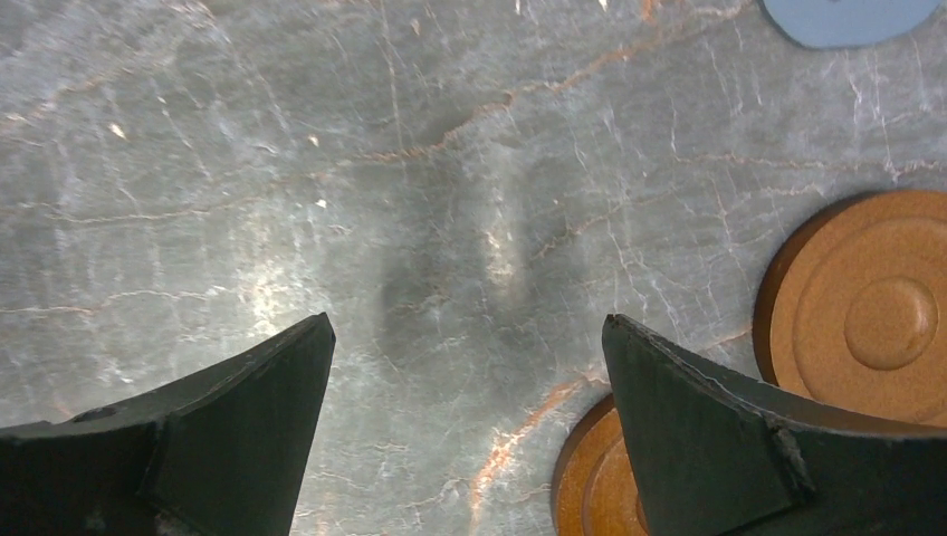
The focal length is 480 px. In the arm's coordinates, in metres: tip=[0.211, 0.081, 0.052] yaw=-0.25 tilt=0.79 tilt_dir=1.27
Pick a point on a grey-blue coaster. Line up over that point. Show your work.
Grey-blue coaster: at (823, 22)
Spot straight below the gripper: (461, 299)
Gap right in the image ≈ 0.143 m
Gap up in the image ≈ 0.110 m
Image right, in the arm's axes = (cos(yaw), sin(yaw)) = (cos(-0.25), sin(-0.25)) = (0.969, -0.247)
Image up, in the arm's axes = (-sin(yaw), cos(yaw)) = (0.247, 0.969)
Move = gap right · image right + gap up · image up = 0.143 · (0.969, -0.247) + 0.110 · (0.247, 0.969) = (0.166, 0.071) m
Target = tip + move = (0.211, 0.081) + (0.166, 0.071) = (0.377, 0.152) m
Length of the move = √(0.166² + 0.071²) = 0.181 m
Already lined up (within 0.02 m)? 0.181 ≥ 0.02, so no
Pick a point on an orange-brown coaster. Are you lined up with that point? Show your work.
Orange-brown coaster: at (850, 318)
Spot straight below the gripper: (461, 299)
Gap right in the image ≈ 0.162 m
Gap up in the image ≈ -0.009 m
Image right, in the arm's axes = (cos(yaw), sin(yaw)) = (cos(-0.25), sin(-0.25)) = (0.969, -0.247)
Image up, in the arm's axes = (-sin(yaw), cos(yaw)) = (0.247, 0.969)
Move = gap right · image right + gap up · image up = 0.162 · (0.969, -0.247) + (-0.009) · (0.247, 0.969) = (0.155, -0.049) m
Target = tip + move = (0.211, 0.081) + (0.155, -0.049) = (0.366, 0.032) m
Length of the move = √(0.155² + (-0.049)²) = 0.163 m
Lined up (within 0.02 m)? 0.163 ≥ 0.02, so no
